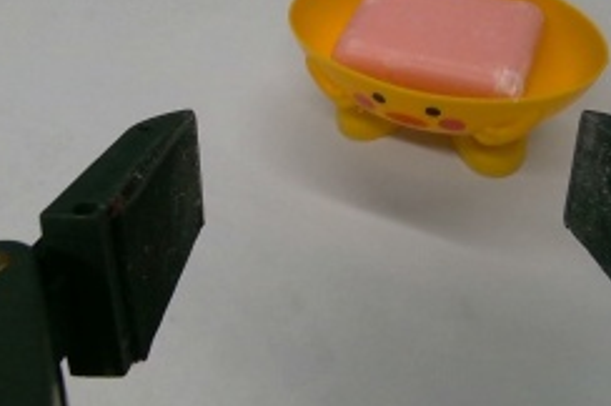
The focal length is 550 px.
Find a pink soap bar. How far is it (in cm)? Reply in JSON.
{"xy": [441, 41], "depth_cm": 21.0}
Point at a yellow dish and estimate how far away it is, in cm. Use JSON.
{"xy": [487, 124], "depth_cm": 19.8}
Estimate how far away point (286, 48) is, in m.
0.303
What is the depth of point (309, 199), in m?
0.240
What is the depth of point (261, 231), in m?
0.232
